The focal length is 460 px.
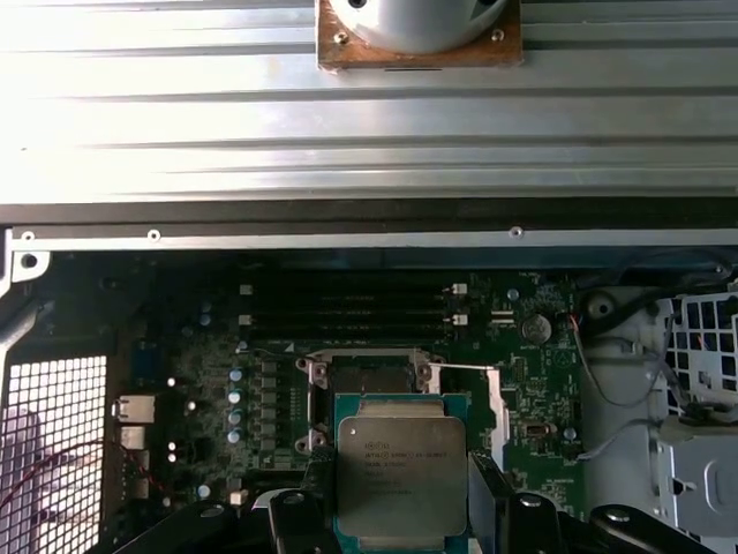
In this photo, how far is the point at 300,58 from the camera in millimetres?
356

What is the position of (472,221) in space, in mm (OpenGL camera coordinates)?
(38, 23, -171)

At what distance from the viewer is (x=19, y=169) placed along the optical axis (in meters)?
0.355

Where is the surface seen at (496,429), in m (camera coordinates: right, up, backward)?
(0.071, -0.082, -0.254)

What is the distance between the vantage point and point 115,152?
0.352 meters

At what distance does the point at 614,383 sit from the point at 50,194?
17.65 inches

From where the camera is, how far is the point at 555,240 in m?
0.170

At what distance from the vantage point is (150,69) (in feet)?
1.175

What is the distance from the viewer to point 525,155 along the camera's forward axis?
343 millimetres

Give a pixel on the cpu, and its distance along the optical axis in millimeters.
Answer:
[400,473], 147 millimeters

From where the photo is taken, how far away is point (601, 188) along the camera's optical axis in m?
0.339

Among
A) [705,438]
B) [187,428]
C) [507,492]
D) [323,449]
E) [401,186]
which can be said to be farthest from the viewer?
[401,186]

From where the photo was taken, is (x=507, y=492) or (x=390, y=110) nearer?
(x=507, y=492)

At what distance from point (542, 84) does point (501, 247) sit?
239 millimetres

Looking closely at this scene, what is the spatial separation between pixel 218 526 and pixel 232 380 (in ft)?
0.737

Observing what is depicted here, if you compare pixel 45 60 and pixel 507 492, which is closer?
pixel 507 492

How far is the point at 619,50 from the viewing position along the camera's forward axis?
35.0 cm

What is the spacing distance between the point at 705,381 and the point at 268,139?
33.9 centimetres
